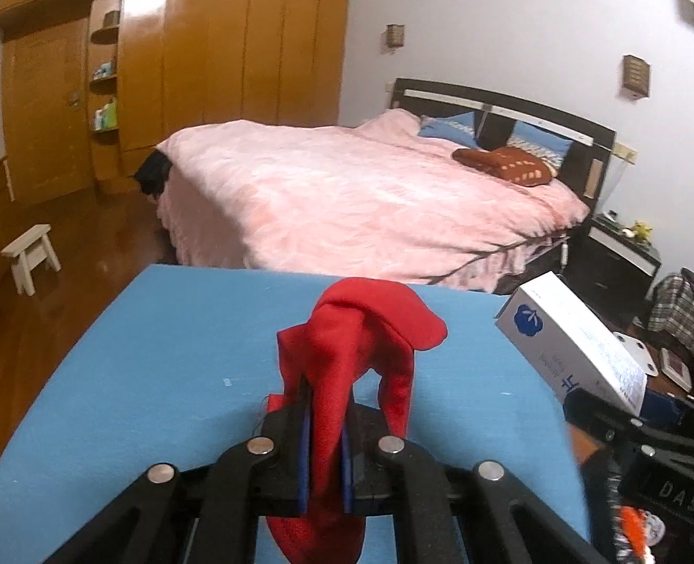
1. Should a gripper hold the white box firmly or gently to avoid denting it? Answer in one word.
Gently
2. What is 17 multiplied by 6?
17 multiplied by 6 is 102.
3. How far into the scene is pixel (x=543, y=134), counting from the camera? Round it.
Looks like 1.6 m.
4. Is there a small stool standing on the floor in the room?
Yes, a small stool stands on the floor at the left.
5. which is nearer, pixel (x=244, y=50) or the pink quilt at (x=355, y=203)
The pink quilt at (x=355, y=203), it seems.
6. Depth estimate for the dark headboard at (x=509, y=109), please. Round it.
Looks like 1.8 m.
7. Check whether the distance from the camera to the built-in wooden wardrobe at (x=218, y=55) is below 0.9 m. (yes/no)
no
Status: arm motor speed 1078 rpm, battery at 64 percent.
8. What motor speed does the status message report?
1078 rpm
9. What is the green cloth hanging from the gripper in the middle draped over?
The cloth at the middle gripper is red, not green, and it hangs over the gripper's fingers.
